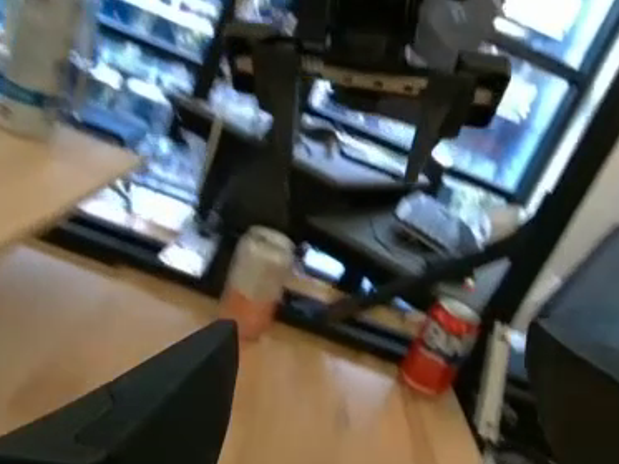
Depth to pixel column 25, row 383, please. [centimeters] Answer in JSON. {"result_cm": 44.5}
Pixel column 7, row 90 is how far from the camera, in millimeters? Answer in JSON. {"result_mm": 523}
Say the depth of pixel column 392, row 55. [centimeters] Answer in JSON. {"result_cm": 34.1}
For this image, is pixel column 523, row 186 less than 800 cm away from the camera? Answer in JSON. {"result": true}
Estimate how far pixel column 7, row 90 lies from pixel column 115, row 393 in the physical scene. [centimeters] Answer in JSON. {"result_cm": 54.3}
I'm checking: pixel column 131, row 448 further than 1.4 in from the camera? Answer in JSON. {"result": true}
